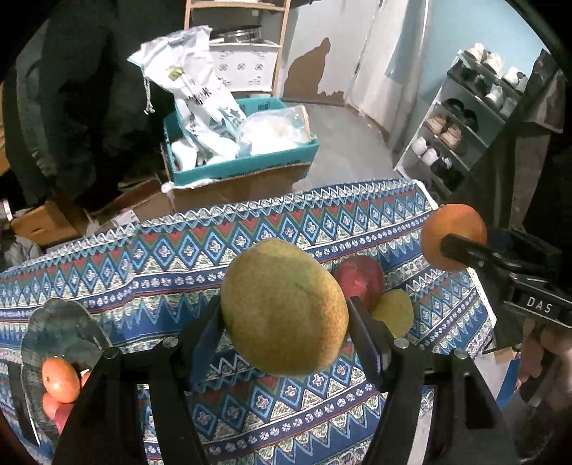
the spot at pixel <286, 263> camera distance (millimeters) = 95
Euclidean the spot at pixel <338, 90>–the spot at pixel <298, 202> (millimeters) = 1686
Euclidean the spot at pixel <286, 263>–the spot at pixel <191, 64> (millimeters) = 525
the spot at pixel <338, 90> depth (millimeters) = 1462
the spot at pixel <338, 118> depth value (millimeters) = 1433
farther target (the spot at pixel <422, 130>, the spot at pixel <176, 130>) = spot at pixel <422, 130>
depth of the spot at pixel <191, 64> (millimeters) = 343
